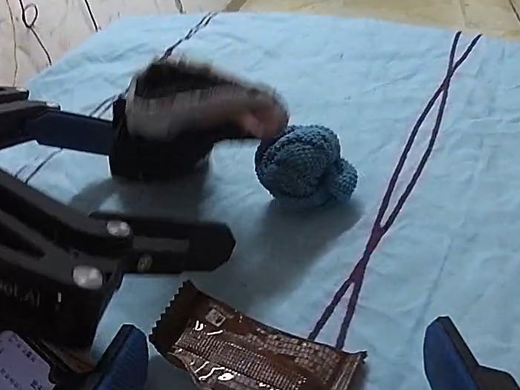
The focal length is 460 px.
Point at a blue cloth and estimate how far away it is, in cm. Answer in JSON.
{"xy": [301, 167], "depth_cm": 16.9}
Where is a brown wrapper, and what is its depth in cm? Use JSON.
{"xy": [272, 386], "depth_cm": 12.1}
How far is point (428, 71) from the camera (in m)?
0.24
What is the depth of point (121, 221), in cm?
12.1
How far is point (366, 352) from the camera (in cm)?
13.8
